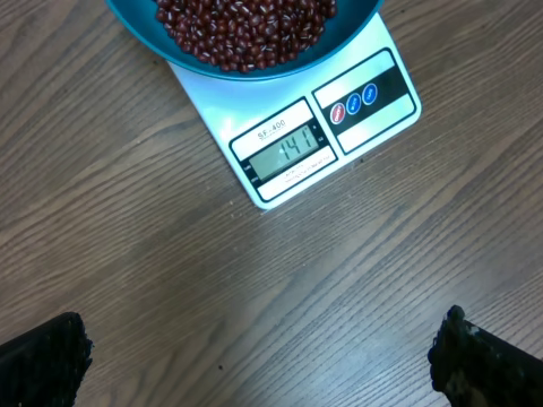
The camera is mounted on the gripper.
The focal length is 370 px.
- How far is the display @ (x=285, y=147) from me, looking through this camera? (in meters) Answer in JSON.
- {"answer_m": 0.285}
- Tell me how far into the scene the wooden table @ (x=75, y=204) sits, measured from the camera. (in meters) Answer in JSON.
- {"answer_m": 0.293}
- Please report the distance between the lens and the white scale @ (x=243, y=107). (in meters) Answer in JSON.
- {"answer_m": 0.273}
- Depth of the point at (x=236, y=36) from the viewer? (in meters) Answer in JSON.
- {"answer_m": 0.235}
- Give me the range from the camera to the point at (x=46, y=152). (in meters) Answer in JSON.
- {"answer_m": 0.287}
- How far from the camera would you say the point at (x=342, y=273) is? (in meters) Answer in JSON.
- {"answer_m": 0.316}
